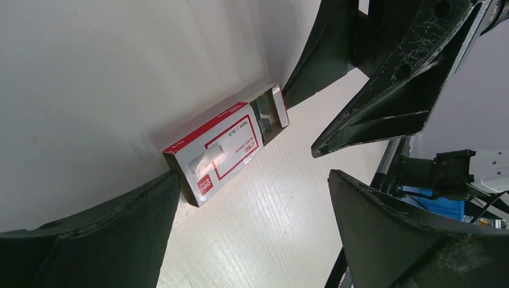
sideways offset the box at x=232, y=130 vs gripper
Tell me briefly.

Roughly 0.014 m to the left.

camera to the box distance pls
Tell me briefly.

The box sits about 0.171 m away.

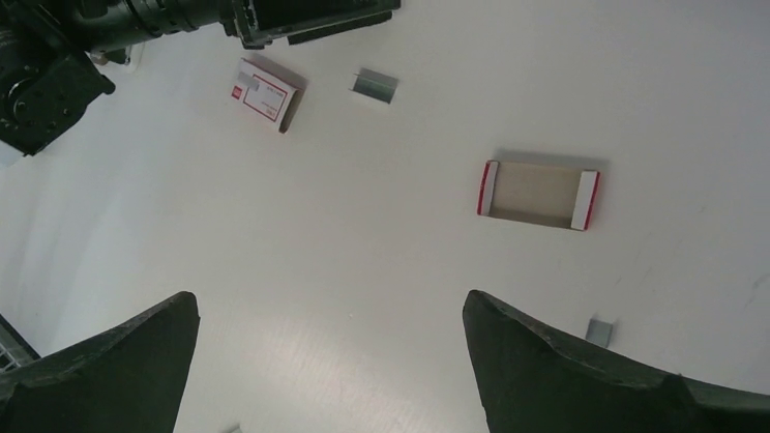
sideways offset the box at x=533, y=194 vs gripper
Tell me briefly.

Roughly 0.134 m to the right.

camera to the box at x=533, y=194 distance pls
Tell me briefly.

The box at x=533, y=194 sits about 0.293 m away.

